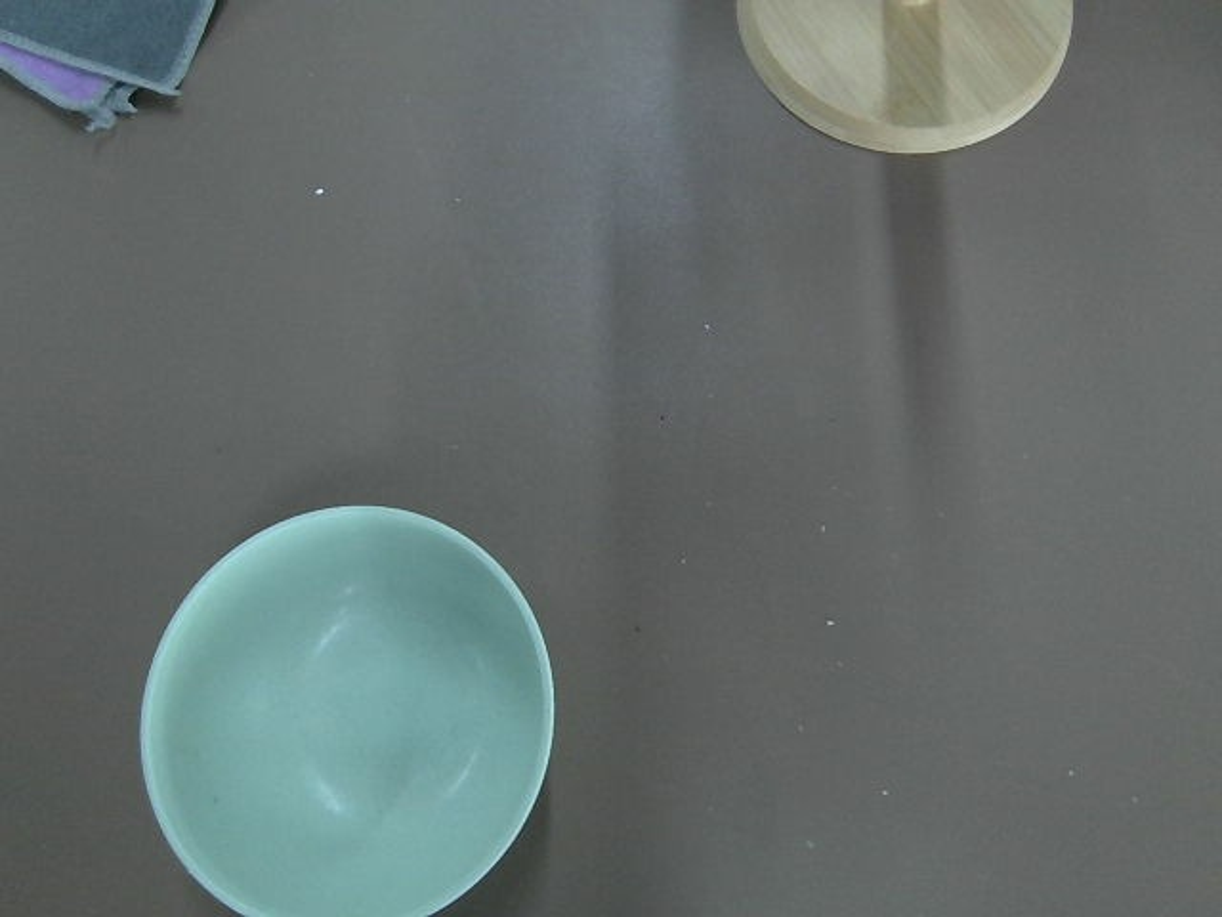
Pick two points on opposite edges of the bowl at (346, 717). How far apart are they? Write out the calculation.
True size ≈ 13.4 cm
Edge pixels: (142, 711), (552, 711)
Size in the image = 552 - 142 = 410 px
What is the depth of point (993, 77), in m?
0.386
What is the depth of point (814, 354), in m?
0.370
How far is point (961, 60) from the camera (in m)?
0.388
